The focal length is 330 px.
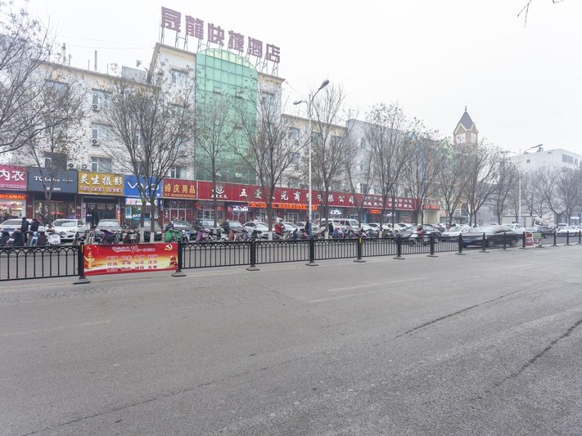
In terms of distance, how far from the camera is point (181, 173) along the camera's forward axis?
32.9 meters

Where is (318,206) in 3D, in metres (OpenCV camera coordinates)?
(3.36, -1.39, 40.10)

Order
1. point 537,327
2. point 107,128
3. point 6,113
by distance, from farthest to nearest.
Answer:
1. point 107,128
2. point 6,113
3. point 537,327

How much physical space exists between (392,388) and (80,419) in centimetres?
276

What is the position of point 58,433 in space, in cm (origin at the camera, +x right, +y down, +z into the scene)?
(-179, 166, 258)

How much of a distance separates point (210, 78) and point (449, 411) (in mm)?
36804

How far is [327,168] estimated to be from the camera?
25.6 metres

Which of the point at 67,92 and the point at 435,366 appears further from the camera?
the point at 67,92

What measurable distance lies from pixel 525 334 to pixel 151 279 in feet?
28.5

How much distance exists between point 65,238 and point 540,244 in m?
31.3

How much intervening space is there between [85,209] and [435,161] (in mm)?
31216

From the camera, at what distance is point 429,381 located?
3.37 meters

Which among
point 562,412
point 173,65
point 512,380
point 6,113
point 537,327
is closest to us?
point 562,412

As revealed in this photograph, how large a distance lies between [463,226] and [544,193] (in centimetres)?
2597

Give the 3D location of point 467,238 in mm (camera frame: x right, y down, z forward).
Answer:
(10548, 1214, 19767)

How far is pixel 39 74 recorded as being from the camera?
1768cm

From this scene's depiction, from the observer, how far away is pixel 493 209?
49.1 m

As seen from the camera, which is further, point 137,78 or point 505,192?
point 505,192

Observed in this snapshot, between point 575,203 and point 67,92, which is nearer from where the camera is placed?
point 67,92

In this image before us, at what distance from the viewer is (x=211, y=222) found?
92.6 ft

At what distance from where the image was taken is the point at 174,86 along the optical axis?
28570 millimetres

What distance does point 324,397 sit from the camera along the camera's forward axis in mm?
3043

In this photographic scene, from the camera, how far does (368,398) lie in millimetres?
3030
